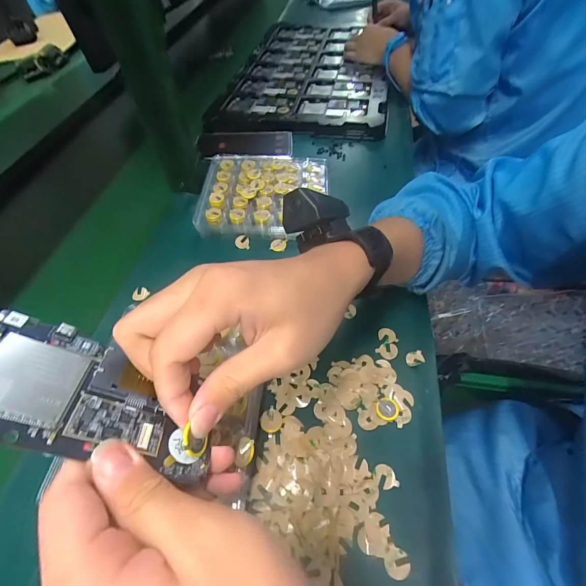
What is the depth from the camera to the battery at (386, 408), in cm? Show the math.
Edge pixels: (388, 396), (388, 422)
Actual size across the view ≈ 2.3 cm
Size in the image = 422 − 396 = 26 px
Focal length ≈ 330 px
Distance from the camera = focal length × actual size / size in the image = 330 × 2.3 / 26 = 29.2 cm
